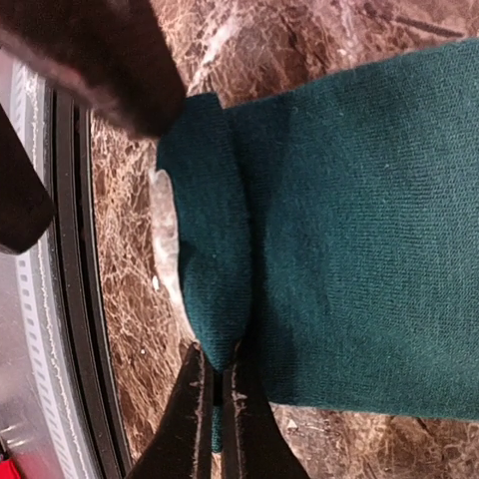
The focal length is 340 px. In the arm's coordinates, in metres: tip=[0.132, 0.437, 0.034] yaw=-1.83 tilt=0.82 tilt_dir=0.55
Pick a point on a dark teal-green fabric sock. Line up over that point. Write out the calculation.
Dark teal-green fabric sock: pixel (360, 207)
Where the gripper would land: (252, 344)
Gap right in the picture ~ 0.029 m
Gap up in the picture ~ 0.038 m
Picture right, in the arm's axes = (cos(yaw), sin(yaw)) = (cos(-1.83), sin(-1.83)) = (-0.256, -0.967)
Picture up, in the arm's axes = (-sin(yaw), cos(yaw)) = (0.967, -0.256)
Move = gap right * picture right + gap up * picture up = 0.029 * (-0.256, -0.967) + 0.038 * (0.967, -0.256) = (0.029, -0.038) m
New position = tip + move = (0.132, 0.437) + (0.029, -0.038) = (0.161, 0.399) m
Distance to move = sqrt(0.029**2 + (-0.038)**2) = 0.048 m
Lined up to begin with (within 0.02 m)? 0.048 >= 0.02, so no
